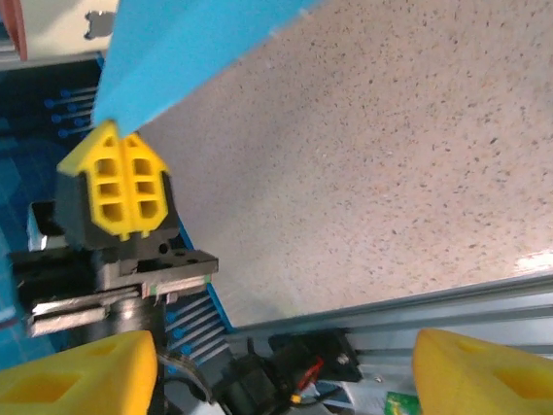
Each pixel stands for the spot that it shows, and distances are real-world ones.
**Question:** Calculate the distance from pixel (231, 388) to pixel (9, 168). Tell me briefly.
**Answer:** That's roughly 61.6 centimeters.

**Question:** From the camera's point of view, is pixel (312, 221) more than 70 centimeters away? (Y/N)
**Answer:** N

**Question:** Does pixel (231, 388) appear deeper in the image than pixel (84, 213)? (Y/N)
**Answer:** Y

**Question:** For pixel (384, 230) and pixel (82, 171), whose distance to the camera is larger? Tell me briefly.
**Answer:** pixel (384, 230)

**Question:** Could you estimate how far pixel (9, 168) is from the camera? Tell me briefly.
**Answer:** Its depth is about 73.3 centimeters.

**Question:** Distance of pixel (82, 171) relative to pixel (384, 230)? Tell me briefly.
**Answer:** Estimated: 27.0 centimeters.

**Question:** What is the direct line distance between pixel (84, 213) and pixel (312, 221)? Tell me briefly.
**Answer:** Straight line: 29.6 centimeters.

**Question:** Camera-to-pixel (114, 223) range? Tell me briefly.
**Answer:** Depth: 19.0 centimeters.

